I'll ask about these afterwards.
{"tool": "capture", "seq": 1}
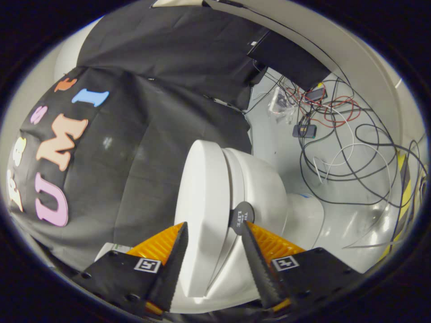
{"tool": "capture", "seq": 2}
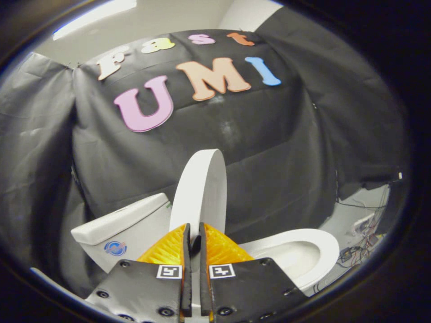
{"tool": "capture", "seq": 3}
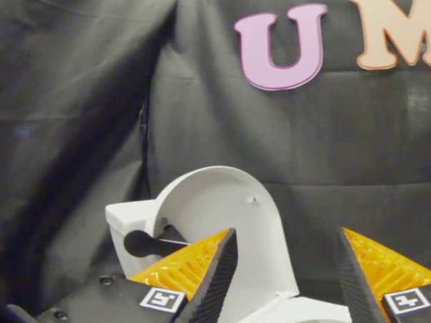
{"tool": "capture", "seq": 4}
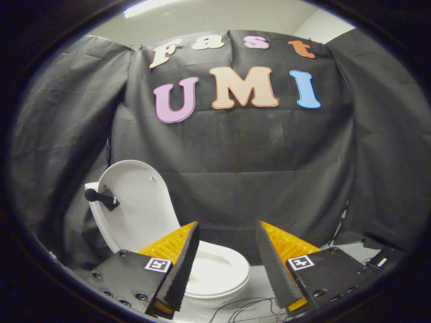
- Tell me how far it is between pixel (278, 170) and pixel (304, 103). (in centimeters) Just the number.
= 45.5
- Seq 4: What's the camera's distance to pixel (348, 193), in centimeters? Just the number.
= 62.5
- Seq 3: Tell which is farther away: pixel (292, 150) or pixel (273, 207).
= pixel (292, 150)
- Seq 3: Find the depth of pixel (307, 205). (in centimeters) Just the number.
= 67.3
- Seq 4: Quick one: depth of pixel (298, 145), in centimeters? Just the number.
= 66.4
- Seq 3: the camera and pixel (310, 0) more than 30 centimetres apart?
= Yes.
